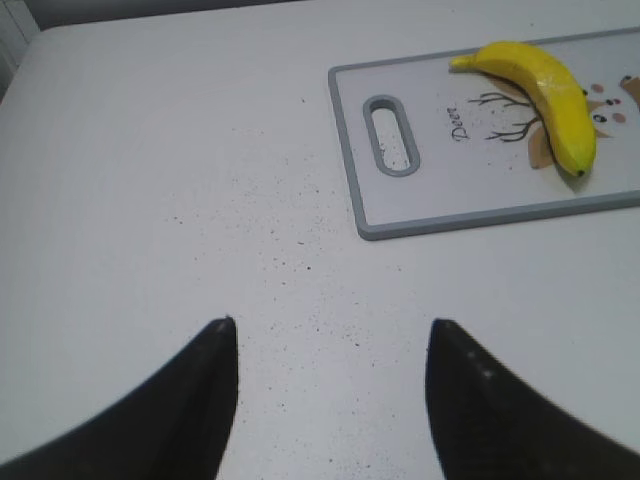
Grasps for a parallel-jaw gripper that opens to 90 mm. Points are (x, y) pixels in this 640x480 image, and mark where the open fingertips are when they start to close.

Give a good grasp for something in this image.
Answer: [[509, 104], [597, 109]]

